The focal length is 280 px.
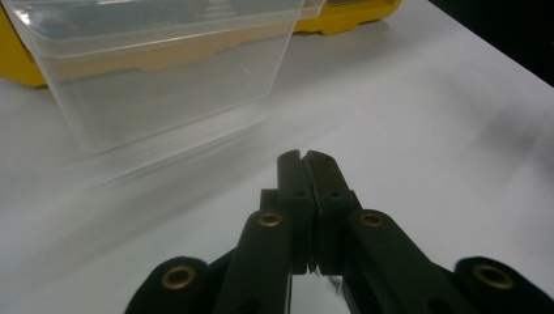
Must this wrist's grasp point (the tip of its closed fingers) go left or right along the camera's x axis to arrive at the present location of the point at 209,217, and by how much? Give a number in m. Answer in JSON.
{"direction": "left", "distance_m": 0.047}

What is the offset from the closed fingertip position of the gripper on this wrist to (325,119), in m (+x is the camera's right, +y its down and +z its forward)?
(0.030, -0.038, 0.117)

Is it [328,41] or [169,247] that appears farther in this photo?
[328,41]

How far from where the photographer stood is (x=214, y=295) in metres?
0.06

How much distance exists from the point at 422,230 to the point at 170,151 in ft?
0.58

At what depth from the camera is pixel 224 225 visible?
0.522 feet

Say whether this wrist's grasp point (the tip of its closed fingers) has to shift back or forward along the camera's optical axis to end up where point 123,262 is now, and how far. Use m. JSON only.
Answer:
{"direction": "forward", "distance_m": 0.021}

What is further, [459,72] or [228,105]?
[459,72]

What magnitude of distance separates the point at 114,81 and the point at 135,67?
1.7 cm

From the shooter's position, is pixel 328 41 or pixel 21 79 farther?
pixel 328 41

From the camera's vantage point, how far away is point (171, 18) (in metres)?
0.20

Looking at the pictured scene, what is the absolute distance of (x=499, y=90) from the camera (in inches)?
13.49

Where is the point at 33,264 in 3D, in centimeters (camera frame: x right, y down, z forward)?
(-10.8, 4.8, 12.4)

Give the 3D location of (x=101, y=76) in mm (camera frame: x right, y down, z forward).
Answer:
(-118, -54, 188)

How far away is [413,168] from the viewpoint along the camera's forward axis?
0.749 feet

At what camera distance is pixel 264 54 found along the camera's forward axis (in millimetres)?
254

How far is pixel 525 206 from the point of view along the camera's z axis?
240 mm

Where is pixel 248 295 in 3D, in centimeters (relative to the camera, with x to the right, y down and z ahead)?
(-0.5, 2.5, 5.1)

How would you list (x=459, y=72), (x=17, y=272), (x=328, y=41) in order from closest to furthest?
(x=17, y=272), (x=328, y=41), (x=459, y=72)

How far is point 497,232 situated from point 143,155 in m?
0.26

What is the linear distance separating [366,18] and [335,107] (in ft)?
0.50

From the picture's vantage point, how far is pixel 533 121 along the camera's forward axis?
1.064 ft

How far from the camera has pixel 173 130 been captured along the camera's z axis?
7.23 inches

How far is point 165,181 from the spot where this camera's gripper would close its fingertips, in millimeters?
89

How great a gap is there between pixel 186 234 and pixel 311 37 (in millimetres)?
234

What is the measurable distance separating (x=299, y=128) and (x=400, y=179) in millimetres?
87

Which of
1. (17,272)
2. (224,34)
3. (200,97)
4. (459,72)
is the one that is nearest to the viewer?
(17,272)
